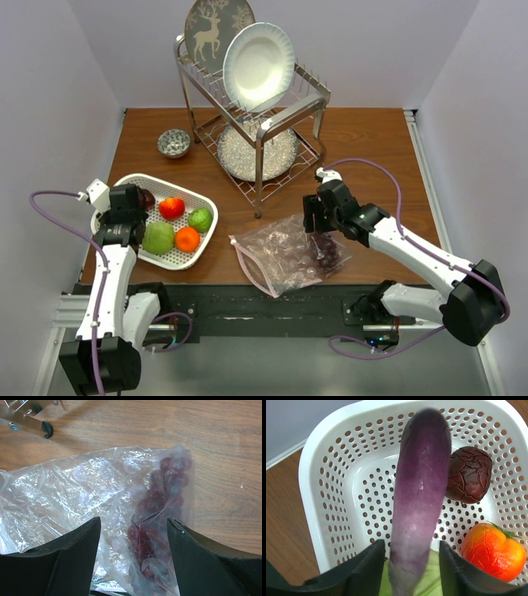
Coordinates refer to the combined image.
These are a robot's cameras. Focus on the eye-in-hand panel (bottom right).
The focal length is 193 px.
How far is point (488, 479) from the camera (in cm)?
22.3
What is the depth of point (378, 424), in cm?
20.2
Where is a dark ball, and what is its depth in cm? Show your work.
Pixel: (470, 475)
Endpoints: (466, 503), (473, 446)
Apparent span = sqrt((473 - 466)^2 + (503 - 446)^2) = 57 px
Actual span ≈ 6.8 cm
Depth = focal length * actual span / apparent span = 193 * 6.8 / 57 = 23.0 cm
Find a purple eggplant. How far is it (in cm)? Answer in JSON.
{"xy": [421, 492], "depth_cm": 13.0}
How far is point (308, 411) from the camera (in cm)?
26.0
